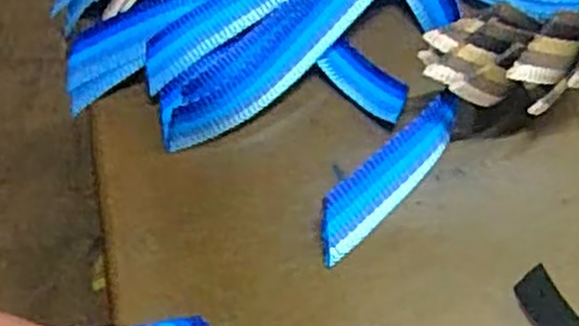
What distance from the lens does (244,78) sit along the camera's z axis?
0.357 m

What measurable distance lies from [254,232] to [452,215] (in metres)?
0.086

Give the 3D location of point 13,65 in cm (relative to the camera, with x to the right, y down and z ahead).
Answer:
(-20.2, -7.2, 59.5)

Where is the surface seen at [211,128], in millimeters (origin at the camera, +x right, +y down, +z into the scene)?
(-35, -16, 355)

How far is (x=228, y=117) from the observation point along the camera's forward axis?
0.353 m

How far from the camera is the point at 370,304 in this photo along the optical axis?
302mm

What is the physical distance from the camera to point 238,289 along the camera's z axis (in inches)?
12.46

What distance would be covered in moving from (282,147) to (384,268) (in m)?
0.085

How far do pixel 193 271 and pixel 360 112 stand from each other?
0.358ft

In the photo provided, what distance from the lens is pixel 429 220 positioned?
320 millimetres

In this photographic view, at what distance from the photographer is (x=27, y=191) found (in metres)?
0.667

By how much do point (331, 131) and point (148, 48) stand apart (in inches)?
3.83

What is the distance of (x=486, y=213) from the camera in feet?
1.048

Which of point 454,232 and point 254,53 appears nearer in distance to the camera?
point 454,232

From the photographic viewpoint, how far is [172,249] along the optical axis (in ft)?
1.097

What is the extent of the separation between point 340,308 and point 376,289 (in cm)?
1.7

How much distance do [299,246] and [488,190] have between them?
3.40 inches

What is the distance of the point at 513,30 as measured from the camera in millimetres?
312

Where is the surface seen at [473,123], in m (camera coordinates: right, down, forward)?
(0.086, -0.019, 0.345)

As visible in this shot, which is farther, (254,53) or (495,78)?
(254,53)
